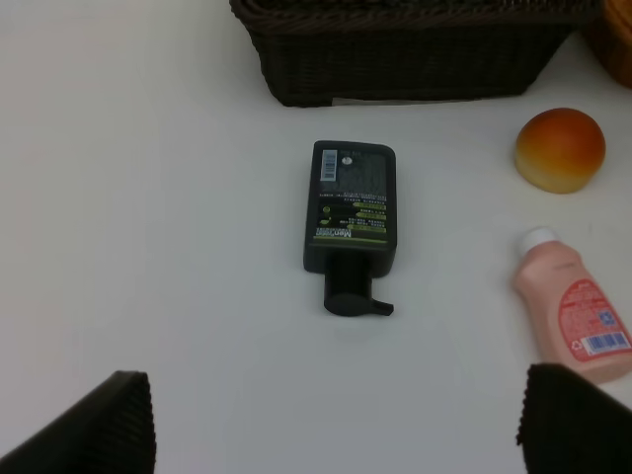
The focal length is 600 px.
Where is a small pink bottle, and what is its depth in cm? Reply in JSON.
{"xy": [583, 335], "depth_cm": 37.4}
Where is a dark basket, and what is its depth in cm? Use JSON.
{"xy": [326, 49], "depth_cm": 46.9}
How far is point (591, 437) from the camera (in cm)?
9.5
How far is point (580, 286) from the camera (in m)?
0.399
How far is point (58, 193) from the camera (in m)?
0.456
